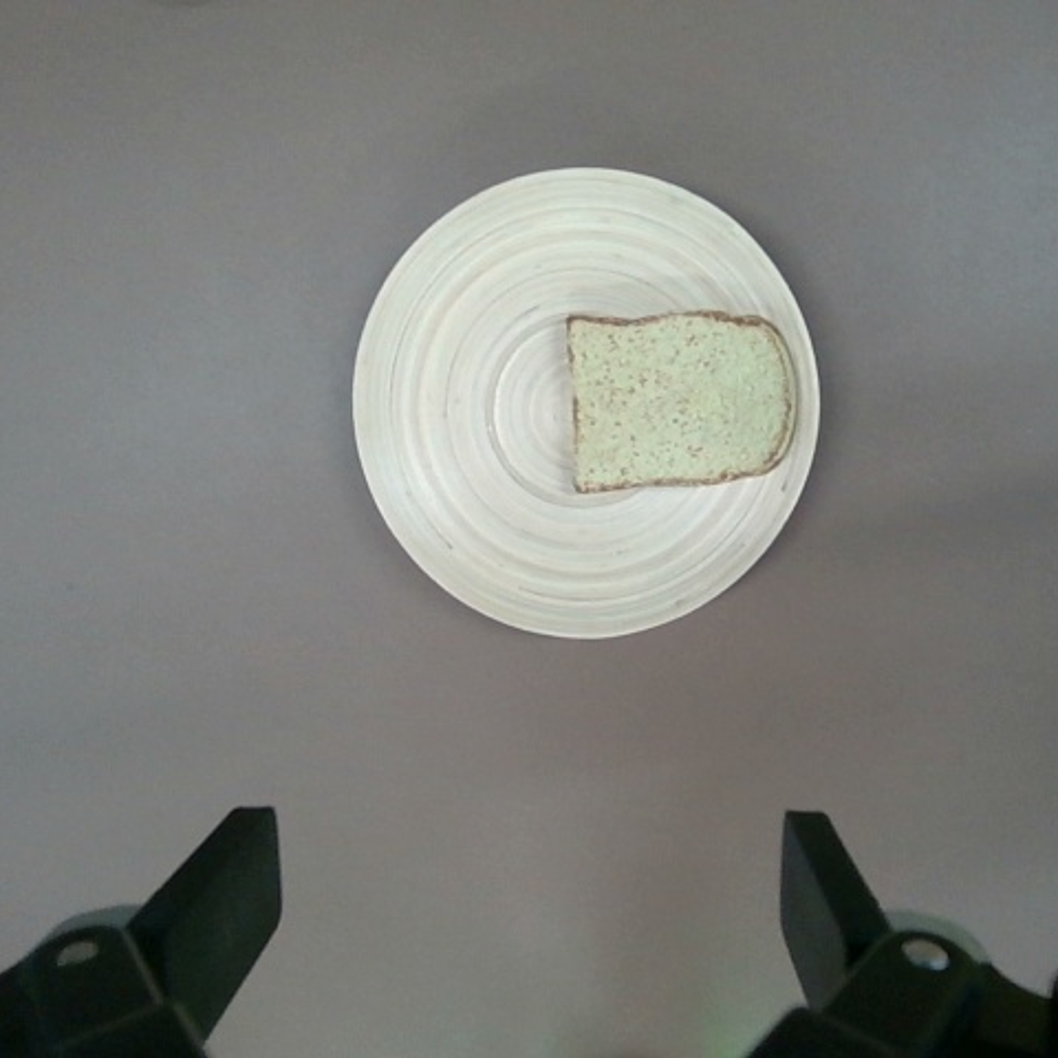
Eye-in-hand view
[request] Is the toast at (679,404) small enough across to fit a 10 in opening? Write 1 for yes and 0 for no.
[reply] 1
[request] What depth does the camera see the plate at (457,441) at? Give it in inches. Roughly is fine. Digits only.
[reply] 23
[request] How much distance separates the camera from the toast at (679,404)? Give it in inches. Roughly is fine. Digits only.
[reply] 22
